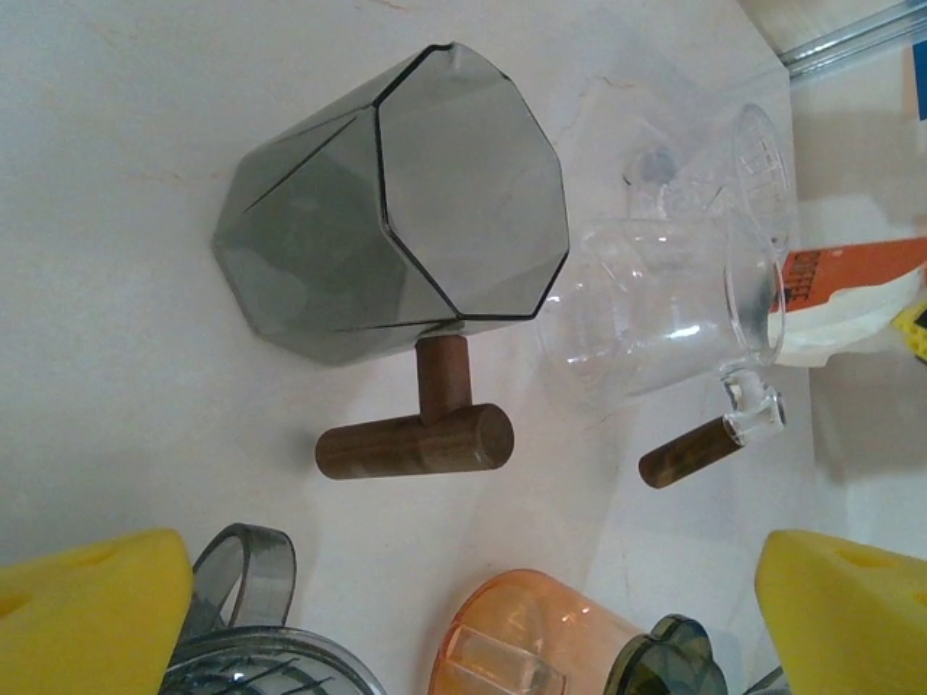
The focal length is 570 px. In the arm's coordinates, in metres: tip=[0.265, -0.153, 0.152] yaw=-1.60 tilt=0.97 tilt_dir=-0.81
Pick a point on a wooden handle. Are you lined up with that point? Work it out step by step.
Wooden handle: at (710, 442)
Going straight down, the gripper lands at: (265, 522)
Offset right in the image ≈ 0.250 m
Offset up in the image ≈ 0.020 m
Image right, in the arm's axes = (cos(yaw), sin(yaw)) = (cos(-1.60), sin(-1.60)) = (-0.029, -1.000)
Image up, in the arm's axes = (-sin(yaw), cos(yaw)) = (1.000, -0.029)
Move = offset right × image right + offset up × image up = 0.250 × (-0.029, -1.000) + 0.020 × (1.000, -0.029) = (0.013, -0.251) m
Target = tip + move = (0.265, -0.153) + (0.013, -0.251) = (0.278, -0.404) m
Distance to move = √(0.013² + (-0.251)²) = 0.251 m
Lined up (within 0.02 m)? 0.251 ≥ 0.02, so no
